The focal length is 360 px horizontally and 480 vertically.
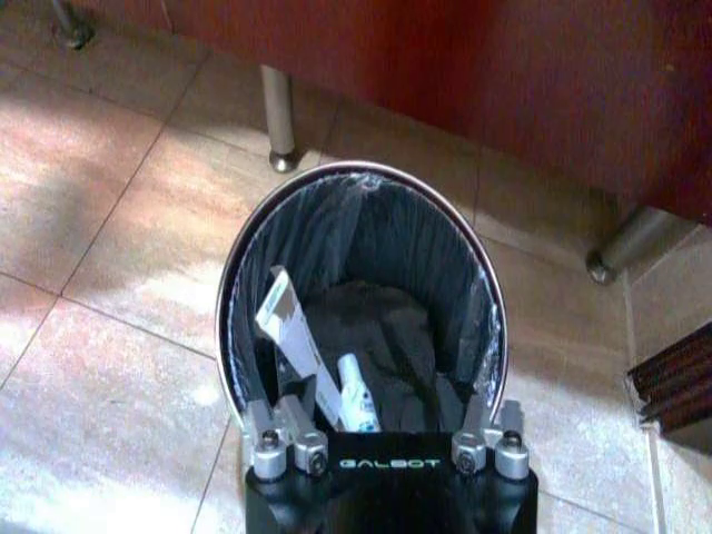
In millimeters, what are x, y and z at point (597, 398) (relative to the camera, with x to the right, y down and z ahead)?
(374, 145, 562)

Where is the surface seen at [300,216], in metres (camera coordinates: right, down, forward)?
(-0.055, -0.042, 0.349)

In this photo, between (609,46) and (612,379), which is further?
(612,379)

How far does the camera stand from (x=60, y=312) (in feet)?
1.77

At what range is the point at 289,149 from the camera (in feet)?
2.15

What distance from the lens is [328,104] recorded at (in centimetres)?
74.3

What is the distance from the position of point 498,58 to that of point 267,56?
291 mm

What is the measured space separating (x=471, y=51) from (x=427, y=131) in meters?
0.33

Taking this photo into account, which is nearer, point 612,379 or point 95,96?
point 612,379

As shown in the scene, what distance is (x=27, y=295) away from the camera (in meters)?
0.55

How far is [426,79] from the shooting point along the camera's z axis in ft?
1.45

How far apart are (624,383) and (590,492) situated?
154 millimetres

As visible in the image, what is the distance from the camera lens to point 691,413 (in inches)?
18.78

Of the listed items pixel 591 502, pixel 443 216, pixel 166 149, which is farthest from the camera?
pixel 166 149

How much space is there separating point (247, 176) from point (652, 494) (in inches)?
29.07

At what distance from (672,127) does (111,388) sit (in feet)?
2.44

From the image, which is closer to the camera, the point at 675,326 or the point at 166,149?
the point at 675,326

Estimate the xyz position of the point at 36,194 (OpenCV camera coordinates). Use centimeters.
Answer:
(-54.3, -10.2, 61.0)

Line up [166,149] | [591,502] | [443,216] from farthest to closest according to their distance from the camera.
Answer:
[166,149] → [591,502] → [443,216]

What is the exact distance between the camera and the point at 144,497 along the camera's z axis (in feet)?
1.51

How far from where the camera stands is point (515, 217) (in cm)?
68.1

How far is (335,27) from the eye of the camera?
431 millimetres

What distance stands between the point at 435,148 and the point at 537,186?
0.685 feet
